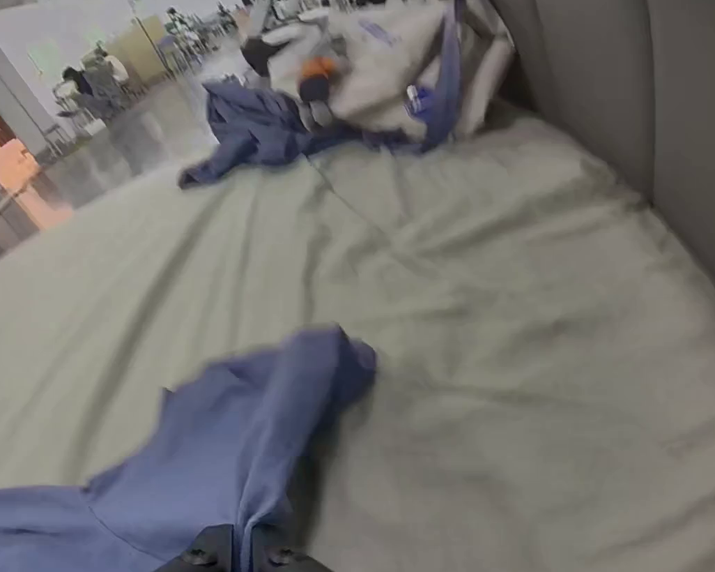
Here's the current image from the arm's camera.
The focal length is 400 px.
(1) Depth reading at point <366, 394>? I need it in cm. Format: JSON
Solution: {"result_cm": 22.8}
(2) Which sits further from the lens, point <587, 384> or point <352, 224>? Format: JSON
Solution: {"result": "point <352, 224>"}
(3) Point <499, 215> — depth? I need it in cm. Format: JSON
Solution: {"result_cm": 31.9}
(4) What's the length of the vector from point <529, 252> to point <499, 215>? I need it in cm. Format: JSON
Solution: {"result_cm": 4.9}
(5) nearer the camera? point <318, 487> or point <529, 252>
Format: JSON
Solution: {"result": "point <318, 487>"}
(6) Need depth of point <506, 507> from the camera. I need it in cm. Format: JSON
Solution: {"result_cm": 16.7}
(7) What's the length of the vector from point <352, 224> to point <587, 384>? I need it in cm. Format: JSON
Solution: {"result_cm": 23.3}
